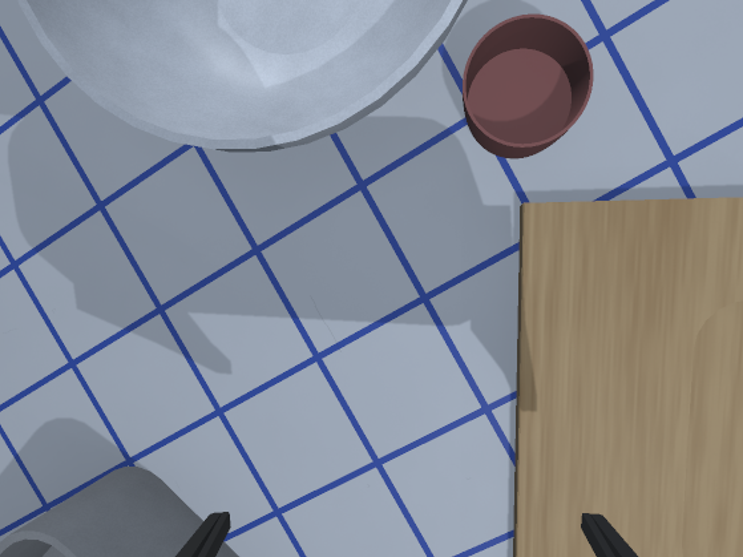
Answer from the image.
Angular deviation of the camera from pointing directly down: 10°
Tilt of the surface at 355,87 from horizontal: 44°
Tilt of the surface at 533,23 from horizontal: 87°
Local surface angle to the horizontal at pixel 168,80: 48°
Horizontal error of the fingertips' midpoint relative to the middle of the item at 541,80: 5.7 inches
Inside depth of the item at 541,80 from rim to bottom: 0.9 inches
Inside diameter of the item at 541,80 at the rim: 1.6 inches
